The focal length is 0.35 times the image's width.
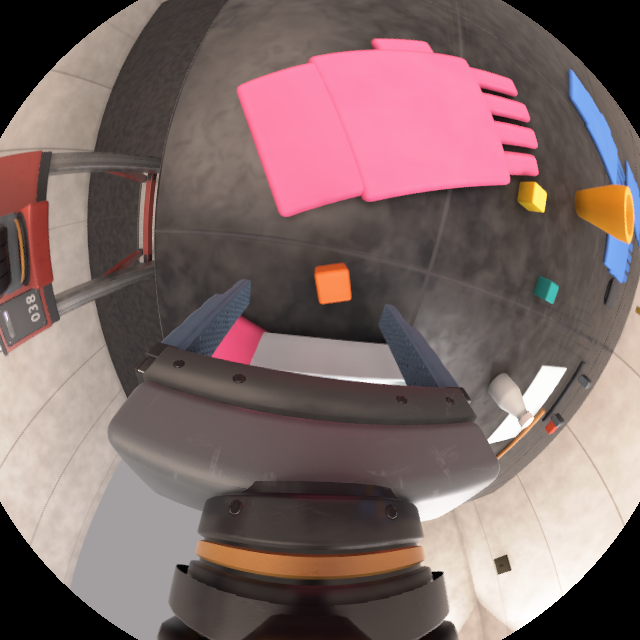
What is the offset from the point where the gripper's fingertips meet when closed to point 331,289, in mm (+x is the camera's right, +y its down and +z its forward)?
(16, -18, 37)

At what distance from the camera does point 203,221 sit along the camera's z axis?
0.788 feet

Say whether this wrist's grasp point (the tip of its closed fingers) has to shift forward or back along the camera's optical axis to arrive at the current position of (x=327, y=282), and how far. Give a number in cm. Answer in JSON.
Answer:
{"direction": "forward", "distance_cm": 3.3}

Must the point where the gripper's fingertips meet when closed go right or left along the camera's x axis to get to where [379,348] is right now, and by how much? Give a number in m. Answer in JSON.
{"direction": "right", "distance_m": 0.081}

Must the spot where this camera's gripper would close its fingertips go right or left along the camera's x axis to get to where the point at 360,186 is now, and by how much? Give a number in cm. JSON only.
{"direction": "right", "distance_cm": 4.7}

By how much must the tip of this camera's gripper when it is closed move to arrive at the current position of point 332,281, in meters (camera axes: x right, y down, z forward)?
(0.017, -0.026, 0.033)

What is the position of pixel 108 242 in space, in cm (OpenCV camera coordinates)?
(-147.8, -54.2, 97.7)

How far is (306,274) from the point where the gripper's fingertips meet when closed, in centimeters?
8.1

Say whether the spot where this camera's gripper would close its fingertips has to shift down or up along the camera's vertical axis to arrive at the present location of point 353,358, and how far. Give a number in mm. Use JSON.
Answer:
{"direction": "down", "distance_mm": 61}

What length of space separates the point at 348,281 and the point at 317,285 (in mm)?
35

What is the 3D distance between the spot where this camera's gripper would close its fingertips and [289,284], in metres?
0.087

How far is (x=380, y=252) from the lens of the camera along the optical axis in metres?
0.263

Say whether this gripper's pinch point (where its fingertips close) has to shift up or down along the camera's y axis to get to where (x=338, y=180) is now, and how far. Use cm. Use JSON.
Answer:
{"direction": "up", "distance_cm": 13.5}

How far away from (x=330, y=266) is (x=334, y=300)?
0.041m

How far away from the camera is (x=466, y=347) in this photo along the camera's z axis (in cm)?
32.8

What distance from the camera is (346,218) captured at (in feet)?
0.802

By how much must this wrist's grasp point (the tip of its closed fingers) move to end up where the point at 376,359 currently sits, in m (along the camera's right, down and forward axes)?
(0.071, 0.064, 0.051)

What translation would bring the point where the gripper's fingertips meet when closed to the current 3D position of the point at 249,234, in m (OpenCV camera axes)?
(-0.084, -0.090, 0.044)

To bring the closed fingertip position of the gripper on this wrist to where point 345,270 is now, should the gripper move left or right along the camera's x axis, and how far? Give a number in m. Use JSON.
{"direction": "right", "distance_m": 0.031}
